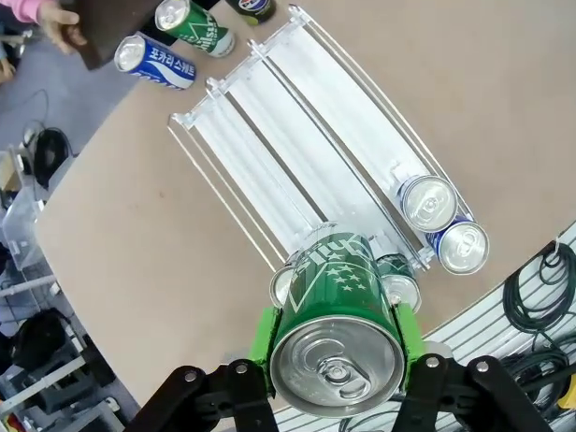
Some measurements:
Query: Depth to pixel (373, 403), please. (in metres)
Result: 0.118 m
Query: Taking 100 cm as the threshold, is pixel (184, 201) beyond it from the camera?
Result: no
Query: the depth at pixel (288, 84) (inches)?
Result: 17.6 in
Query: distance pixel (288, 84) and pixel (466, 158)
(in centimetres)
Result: 26.2 cm
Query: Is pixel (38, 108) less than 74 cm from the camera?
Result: no
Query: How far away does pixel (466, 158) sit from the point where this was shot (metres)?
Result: 0.403 m
